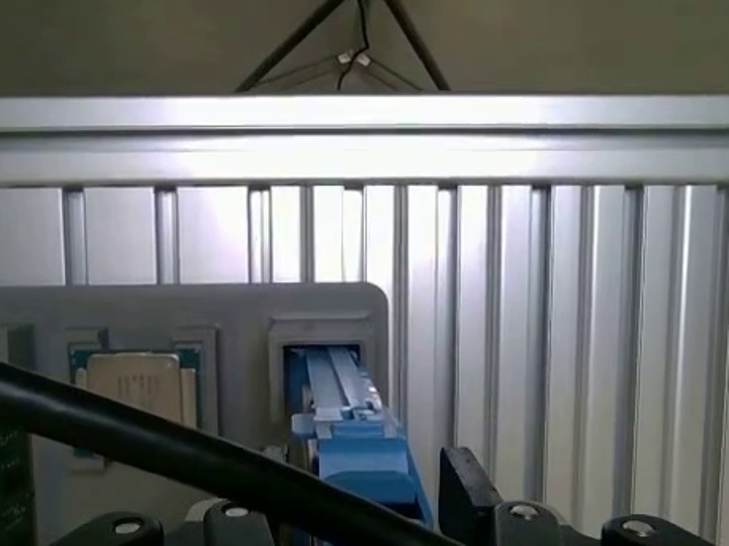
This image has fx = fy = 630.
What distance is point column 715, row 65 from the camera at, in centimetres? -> 117.1 centimetres.
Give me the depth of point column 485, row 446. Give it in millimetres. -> That's 275 millimetres.
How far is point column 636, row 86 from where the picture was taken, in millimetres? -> Somewhere near 1157 millimetres.
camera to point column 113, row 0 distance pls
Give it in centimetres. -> 106.7 centimetres from the camera.
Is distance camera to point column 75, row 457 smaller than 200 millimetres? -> No.
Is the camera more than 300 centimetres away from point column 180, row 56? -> No.
